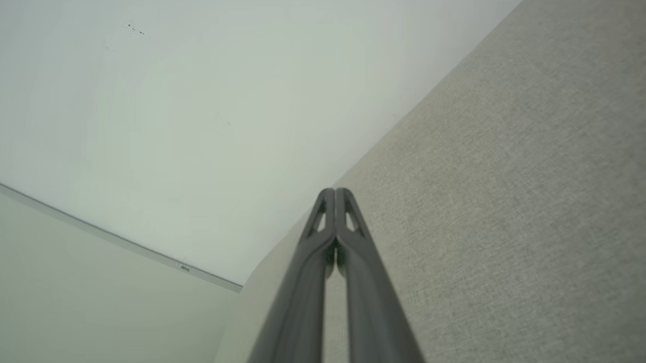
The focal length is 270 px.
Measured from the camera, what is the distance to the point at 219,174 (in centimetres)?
77.5

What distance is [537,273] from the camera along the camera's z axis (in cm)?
15.7

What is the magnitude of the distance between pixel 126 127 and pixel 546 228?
869 millimetres

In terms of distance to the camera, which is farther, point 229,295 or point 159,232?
point 229,295

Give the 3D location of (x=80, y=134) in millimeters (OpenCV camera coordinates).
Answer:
(-642, -124, 716)

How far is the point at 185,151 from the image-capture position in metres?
0.739

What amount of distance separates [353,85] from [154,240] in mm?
888

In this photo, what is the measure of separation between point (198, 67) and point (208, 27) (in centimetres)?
9.1

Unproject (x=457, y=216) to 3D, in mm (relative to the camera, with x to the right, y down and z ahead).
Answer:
(115, 30, 226)

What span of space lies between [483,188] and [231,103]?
581mm

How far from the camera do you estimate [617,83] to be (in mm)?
167

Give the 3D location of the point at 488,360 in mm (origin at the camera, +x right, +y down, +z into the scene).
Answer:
(101, 109, 158)

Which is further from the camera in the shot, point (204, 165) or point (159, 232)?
point (159, 232)

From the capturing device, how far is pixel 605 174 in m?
0.150

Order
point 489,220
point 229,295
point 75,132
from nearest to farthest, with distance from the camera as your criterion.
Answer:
point 489,220 < point 75,132 < point 229,295

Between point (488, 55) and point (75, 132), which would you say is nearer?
point (488, 55)

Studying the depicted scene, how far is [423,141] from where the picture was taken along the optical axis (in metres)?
0.336

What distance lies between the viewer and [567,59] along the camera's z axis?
0.696 feet

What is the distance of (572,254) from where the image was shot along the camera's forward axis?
146 mm

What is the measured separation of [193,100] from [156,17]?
0.177 m

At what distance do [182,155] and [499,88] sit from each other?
73.9 centimetres

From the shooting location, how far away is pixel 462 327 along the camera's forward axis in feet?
0.588

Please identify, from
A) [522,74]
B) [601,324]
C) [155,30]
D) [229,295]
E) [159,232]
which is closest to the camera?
[601,324]
